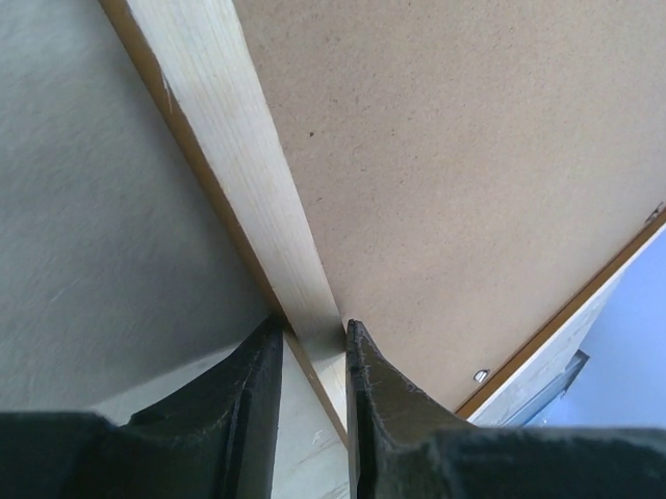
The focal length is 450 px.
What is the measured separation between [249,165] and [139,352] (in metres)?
0.060

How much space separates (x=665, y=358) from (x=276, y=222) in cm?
63.3

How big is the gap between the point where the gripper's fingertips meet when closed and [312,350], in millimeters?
11

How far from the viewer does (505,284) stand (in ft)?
0.814

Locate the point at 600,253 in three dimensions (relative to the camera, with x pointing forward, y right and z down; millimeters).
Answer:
(334, 204, 3)

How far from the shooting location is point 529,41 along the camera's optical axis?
0.144 m

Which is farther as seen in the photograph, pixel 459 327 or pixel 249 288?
pixel 459 327

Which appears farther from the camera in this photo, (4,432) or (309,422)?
(309,422)

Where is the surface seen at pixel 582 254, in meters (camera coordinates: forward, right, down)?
(0.306, 0.173, 0.003)

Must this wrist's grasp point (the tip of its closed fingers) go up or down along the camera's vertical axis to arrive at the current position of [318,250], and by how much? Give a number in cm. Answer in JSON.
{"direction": "up", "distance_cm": 2.5}

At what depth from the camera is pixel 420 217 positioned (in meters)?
0.161

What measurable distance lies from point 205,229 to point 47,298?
0.037 metres

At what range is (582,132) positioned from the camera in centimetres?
20.4

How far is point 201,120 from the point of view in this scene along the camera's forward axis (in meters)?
0.090

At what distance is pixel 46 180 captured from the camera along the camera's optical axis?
0.084m

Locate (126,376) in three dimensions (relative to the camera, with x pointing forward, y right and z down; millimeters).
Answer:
(122, -56, 35)

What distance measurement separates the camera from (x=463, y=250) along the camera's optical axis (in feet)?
0.639

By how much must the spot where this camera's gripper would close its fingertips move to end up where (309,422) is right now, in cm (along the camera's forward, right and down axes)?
(5.7, -0.5, 5.4)

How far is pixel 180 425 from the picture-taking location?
0.064 m

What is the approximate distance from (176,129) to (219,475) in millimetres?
66

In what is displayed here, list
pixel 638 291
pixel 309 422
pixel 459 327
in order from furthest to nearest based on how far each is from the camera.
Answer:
pixel 638 291 → pixel 459 327 → pixel 309 422

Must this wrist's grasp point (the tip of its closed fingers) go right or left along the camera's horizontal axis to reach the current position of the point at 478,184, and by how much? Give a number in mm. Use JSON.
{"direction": "right", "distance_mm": 62}

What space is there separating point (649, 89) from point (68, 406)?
28.3 cm

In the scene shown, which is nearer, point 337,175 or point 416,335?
point 337,175

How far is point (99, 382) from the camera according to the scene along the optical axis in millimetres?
117

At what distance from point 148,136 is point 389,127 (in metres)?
0.066

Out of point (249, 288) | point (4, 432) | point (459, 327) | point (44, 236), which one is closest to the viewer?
point (4, 432)
